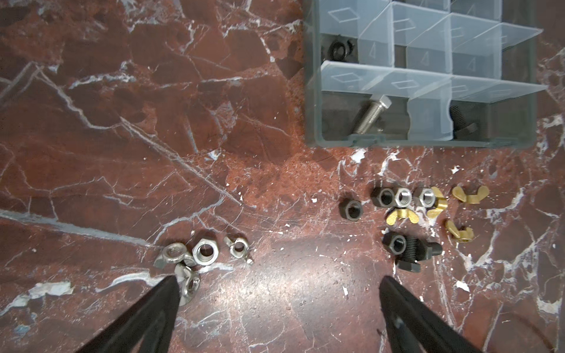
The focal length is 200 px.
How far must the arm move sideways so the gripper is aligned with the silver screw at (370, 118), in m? right: 0.108 meters
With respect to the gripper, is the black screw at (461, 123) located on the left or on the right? right
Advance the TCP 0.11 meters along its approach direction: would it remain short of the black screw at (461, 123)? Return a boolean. true
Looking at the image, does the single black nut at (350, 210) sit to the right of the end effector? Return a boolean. true
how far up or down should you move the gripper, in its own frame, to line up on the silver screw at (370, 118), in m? up: 0.040 meters
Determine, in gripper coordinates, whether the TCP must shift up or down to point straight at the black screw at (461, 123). up
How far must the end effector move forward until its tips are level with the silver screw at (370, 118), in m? 0.176 meters
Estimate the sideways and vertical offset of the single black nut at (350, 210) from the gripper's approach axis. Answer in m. right: 0.089 meters; down: 0.059 meters
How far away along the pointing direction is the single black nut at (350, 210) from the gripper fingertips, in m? 0.140 meters
